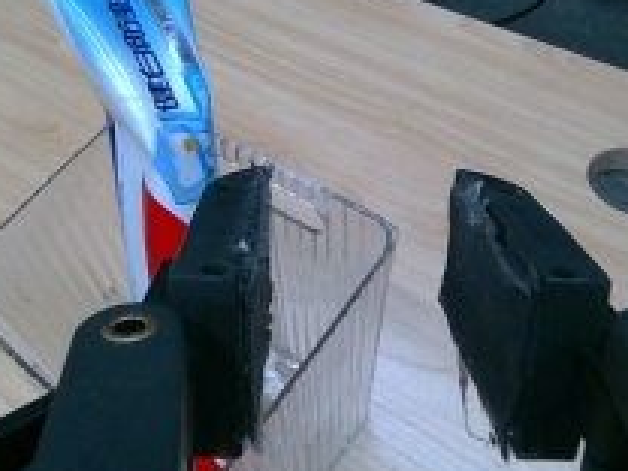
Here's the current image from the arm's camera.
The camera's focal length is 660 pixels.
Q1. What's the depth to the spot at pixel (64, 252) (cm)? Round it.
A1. 23 cm

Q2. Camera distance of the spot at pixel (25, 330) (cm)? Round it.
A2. 23 cm

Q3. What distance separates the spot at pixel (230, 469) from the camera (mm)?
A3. 162 mm

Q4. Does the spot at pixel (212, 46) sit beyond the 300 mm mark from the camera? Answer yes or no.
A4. yes

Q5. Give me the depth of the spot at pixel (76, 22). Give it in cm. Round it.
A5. 19 cm

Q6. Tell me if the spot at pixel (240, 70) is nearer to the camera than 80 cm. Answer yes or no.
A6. yes

